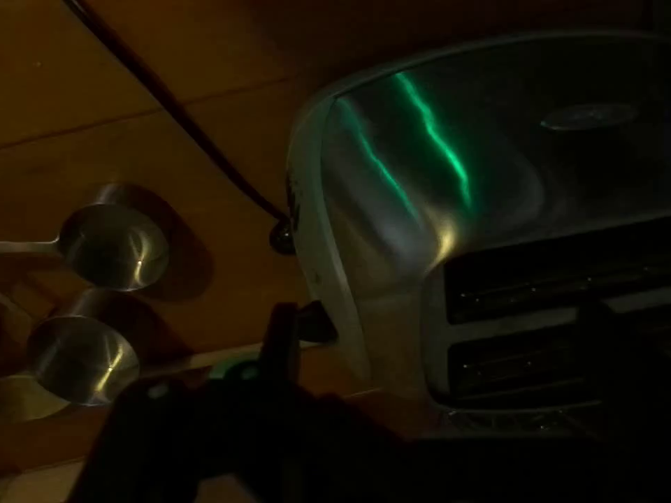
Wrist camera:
Q: For this image, determine the depth of the surface at column 16, row 322. I need it in centimeters. Answer in a sentence.
A: The depth of the surface at column 16, row 322 is 41.5 centimeters.
Q: How far back from the lens is the surface at column 579, row 98, in centimeters? Answer in a sentence.
A: From the lens, the surface at column 579, row 98 is about 23.2 centimeters away.
Q: Depth of the surface at column 360, row 249 from the viewer, in centimeters? Answer in a sentence.
A: The camera is separated from the surface at column 360, row 249 by 22.8 centimeters.
Q: Which lies at the greater depth: the surface at column 63, row 214 or the surface at column 374, row 340? Answer in a sentence.
A: Out of the surface at column 63, row 214 and the surface at column 374, row 340, the one further from the camera is the surface at column 63, row 214.
Q: In this picture, how far from the camera is the surface at column 354, row 216, in centimeters? Answer in a sentence.
A: In camera coordinates, the surface at column 354, row 216 has a depth of 23.6 centimeters.
